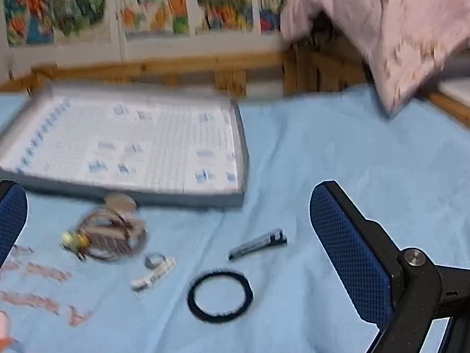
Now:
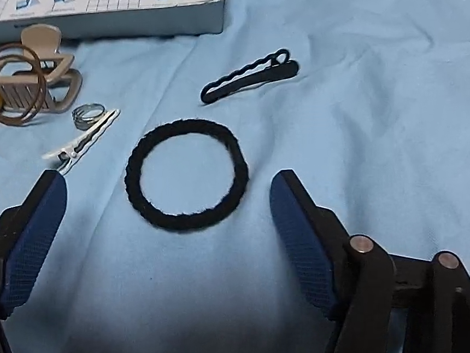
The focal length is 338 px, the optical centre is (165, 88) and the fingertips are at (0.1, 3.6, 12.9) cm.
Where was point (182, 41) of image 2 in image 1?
[214, 214]
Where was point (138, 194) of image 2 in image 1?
[193, 304]
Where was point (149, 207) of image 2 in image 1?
[199, 311]
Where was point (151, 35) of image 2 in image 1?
[190, 205]
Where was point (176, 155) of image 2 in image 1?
[213, 286]
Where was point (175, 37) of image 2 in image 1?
[208, 209]
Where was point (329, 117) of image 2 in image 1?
[300, 270]
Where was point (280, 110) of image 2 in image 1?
[273, 266]
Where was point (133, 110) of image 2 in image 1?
[185, 261]
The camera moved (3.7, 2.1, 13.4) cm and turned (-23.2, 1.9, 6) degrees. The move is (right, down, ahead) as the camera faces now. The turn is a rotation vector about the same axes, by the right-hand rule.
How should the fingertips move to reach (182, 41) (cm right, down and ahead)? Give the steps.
Same point in image 1: (214, 214)
Lens distortion: too large to triangulate
Depth by eye ≈ 26.6 cm
Right of the camera = (x − centre x) × depth / focal length = (182 − 165) × 26.6 / 338 = 1.3 cm
Down from the camera = (y − centre y) × depth / focal length = (41 − 88) × 26.6 / 338 = -3.7 cm
From the fingertips = (right, down, depth) − fingertips = (1.3, -3.7, 26.6) − (0.1, 3.6, 12.9) = (1.2, -7.3, 13.7) cm
Between the fingers? no
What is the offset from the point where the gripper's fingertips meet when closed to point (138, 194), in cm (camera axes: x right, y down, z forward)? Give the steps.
Same point in image 1: (193, 304)
Lens distortion: too large to triangulate
Depth by eye ≈ 13.8 cm
Right of the camera ≈ -1.1 cm
Down from the camera ≈ 4.5 cm
From the fingertips = (right, down, depth) − fingertips = (-1.1, 4.5, 13.8) − (0.1, 3.6, 12.9) = (-1.2, 0.9, 0.9) cm
Between the fingers? maybe
